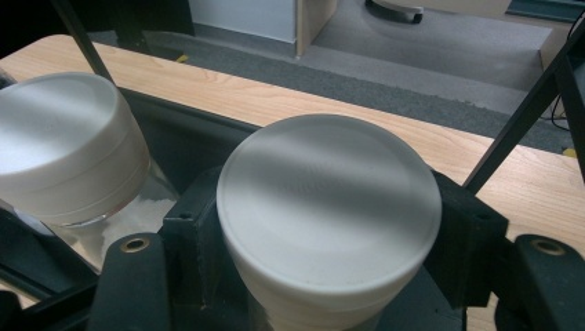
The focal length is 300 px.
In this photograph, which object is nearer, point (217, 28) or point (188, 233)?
point (188, 233)

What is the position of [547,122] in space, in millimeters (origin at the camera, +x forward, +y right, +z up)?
(1296, 1108, 190)

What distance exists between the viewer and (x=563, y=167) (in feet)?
0.970

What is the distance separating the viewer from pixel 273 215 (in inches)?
2.82

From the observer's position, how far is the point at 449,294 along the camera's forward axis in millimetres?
78

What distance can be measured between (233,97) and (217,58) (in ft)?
4.622

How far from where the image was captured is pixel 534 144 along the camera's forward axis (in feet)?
3.988

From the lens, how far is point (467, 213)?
72 millimetres

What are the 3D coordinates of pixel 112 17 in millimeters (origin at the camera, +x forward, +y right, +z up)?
(1398, -844, 698)

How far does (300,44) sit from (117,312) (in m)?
1.701

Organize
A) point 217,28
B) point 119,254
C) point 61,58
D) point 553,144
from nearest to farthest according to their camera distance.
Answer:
point 119,254 → point 61,58 → point 553,144 → point 217,28

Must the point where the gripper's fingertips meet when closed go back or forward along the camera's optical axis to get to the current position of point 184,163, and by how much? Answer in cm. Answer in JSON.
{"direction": "forward", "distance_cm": 18.4}

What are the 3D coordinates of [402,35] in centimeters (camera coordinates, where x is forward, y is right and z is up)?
(181.3, 66.6, 79.3)

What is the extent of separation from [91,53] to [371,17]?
205.2cm

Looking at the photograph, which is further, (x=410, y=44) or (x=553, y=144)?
(x=410, y=44)

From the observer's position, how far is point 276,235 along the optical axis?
0.224 ft

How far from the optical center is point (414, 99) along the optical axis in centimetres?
141.3

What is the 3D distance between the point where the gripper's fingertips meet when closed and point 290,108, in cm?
25.8

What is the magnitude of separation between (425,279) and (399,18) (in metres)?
2.111

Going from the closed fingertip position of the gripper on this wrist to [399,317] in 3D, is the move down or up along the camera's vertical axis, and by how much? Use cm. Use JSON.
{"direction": "down", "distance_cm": 10.0}

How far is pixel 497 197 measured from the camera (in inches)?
10.85

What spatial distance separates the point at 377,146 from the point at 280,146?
2.8cm

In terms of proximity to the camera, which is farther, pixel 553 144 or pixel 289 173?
pixel 553 144

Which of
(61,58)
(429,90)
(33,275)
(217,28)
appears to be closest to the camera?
(33,275)

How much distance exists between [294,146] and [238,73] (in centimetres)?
156.3

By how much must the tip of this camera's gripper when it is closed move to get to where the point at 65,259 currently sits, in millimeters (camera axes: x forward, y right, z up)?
(126, -190, -69)

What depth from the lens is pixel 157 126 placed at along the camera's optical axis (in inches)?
13.03
